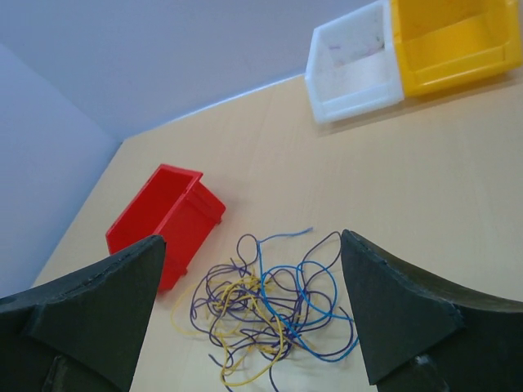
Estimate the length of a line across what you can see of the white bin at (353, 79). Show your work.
Real span ≈ 11.9 cm
Edge pixels: (306, 72), (395, 51)
Span in the image = √((395 - 306)² + (72 - 51)²) = 91 px
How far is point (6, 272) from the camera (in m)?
0.69
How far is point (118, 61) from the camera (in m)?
0.71
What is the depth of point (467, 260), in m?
0.28
